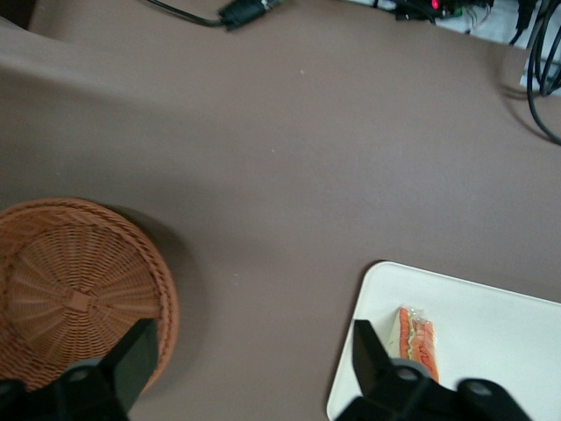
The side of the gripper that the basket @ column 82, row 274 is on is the left.
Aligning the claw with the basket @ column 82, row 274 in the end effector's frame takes 26.3 centimetres to the left and 7.9 centimetres down.
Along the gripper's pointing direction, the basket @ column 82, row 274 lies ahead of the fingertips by 29.6 centimetres.
